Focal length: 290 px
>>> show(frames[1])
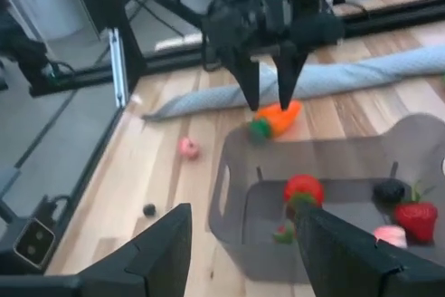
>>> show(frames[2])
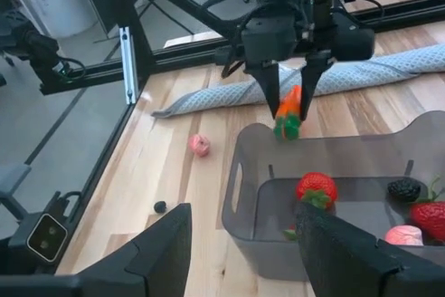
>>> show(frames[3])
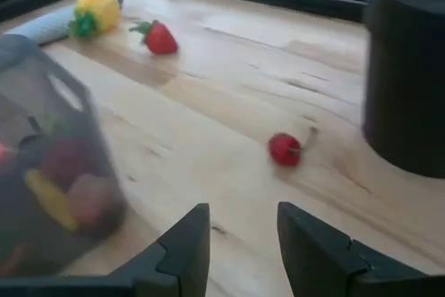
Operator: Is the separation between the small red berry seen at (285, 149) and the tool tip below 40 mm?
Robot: No
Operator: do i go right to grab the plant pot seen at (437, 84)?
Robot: Yes
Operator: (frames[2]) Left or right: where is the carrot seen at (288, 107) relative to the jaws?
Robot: right
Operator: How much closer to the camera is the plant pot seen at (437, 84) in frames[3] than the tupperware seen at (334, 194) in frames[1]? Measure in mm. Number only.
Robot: 180
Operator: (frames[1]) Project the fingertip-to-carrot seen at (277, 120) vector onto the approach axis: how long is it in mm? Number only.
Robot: 290
